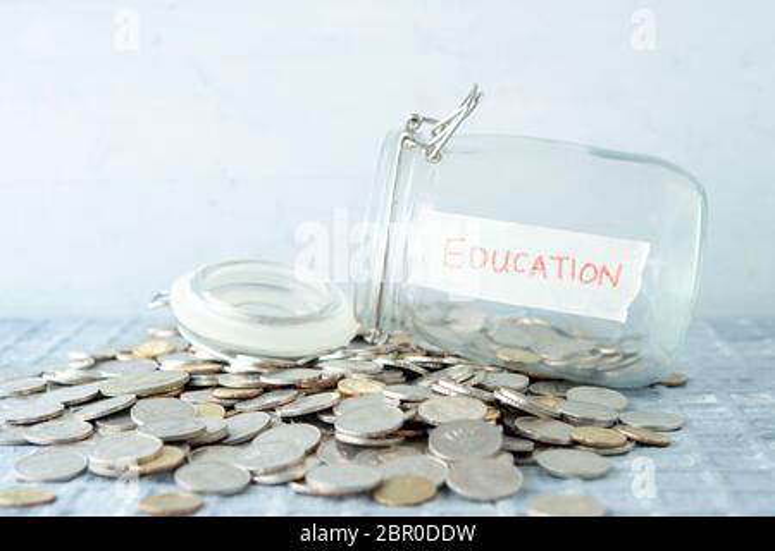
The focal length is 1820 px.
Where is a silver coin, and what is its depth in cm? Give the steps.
Pixel: (143, 384)
Opposite edges: (100, 388), (188, 377)
Size in the image = √((188 - 100)² + (388 - 377)²) = 89 px
True size ≈ 3.1 cm
Depth = focal length · true size / size in the image = 1820 · 3.1 / 89 = 63.4 cm
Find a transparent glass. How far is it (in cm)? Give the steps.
Pixel: (539, 210)
Opposite edges: (374, 235), (694, 279)
Size in the image = √((694 - 374)² + (279 - 235)²) = 323 px
True size ≈ 11.6 cm
Depth = focal length · true size / size in the image = 1820 · 11.6 / 323 = 65.4 cm
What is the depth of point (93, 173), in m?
0.76
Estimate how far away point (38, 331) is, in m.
0.75
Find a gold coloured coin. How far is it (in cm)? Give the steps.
Pixel: (405, 491)
Opposite edges: (372, 495), (434, 488)
Size in the image = √((434 - 372)² + (495 - 488)²) = 62 px
True size ≈ 1.9 cm
Depth = focal length · true size / size in the image = 1820 · 1.9 / 62 = 55.8 cm
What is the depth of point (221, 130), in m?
0.75
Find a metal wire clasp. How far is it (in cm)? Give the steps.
Pixel: (440, 126)
Opposite edges: (414, 145), (481, 95)
Size in the image = √((481 - 414)² + (145 - 95)²) = 84 px
True size ≈ 3.0 cm
Depth = focal length · true size / size in the image = 1820 · 3.0 / 84 = 65.0 cm
